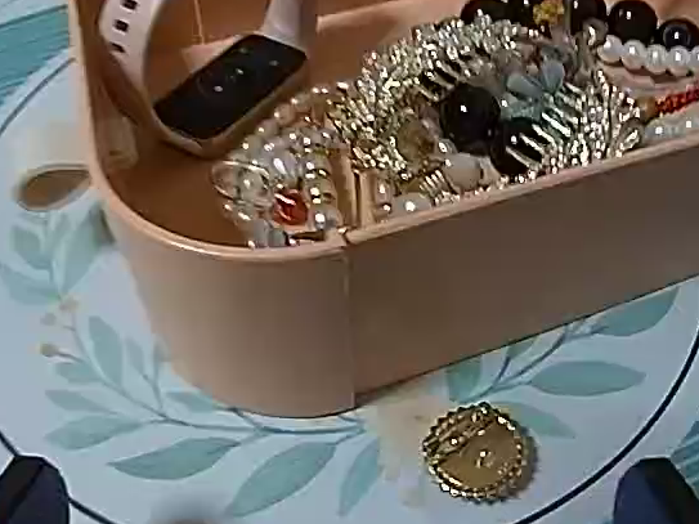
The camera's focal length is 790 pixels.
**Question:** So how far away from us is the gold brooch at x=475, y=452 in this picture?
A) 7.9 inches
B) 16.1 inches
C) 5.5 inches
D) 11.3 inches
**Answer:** C)

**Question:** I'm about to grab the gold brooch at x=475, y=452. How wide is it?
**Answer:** 0.8 inches

